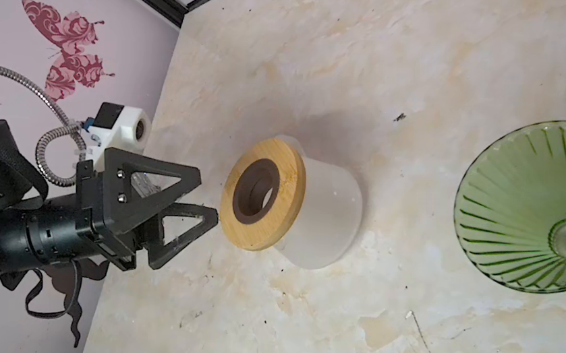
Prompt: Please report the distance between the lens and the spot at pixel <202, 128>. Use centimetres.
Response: around 72 centimetres

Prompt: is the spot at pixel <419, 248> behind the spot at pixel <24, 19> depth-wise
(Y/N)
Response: N

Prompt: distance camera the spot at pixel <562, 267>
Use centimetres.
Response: around 28 centimetres

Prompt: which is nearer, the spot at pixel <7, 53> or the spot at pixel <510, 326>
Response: the spot at pixel <510, 326>

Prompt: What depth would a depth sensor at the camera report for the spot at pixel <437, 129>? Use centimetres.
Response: around 43 centimetres

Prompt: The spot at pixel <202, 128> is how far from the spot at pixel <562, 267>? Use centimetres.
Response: around 54 centimetres

